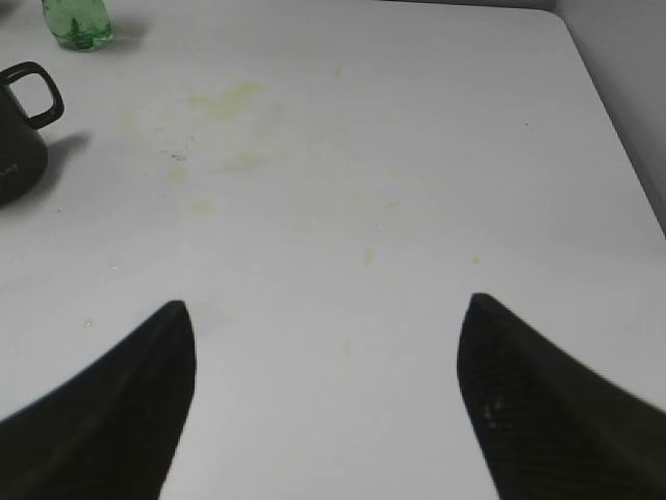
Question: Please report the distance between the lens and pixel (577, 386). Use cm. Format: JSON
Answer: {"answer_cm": 8.2}

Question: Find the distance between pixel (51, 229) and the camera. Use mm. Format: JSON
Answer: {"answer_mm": 387}

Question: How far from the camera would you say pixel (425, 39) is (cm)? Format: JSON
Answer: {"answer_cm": 57.8}

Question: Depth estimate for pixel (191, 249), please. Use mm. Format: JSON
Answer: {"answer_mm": 381}

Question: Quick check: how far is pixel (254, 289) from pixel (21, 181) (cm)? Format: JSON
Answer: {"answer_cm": 20.3}

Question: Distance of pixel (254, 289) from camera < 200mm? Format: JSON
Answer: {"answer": false}

